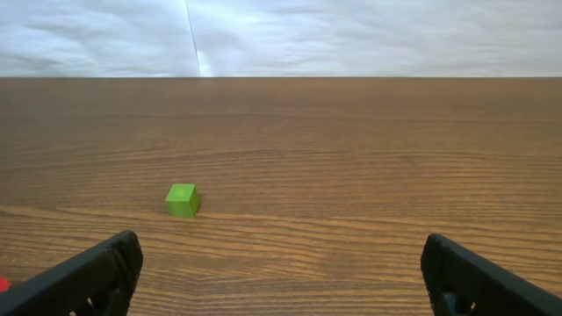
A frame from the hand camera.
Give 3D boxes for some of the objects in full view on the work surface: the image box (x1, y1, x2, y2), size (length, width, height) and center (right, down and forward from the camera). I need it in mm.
green cube: [166, 183, 199, 218], [30, 26, 22], [-110, 50, 327] mm

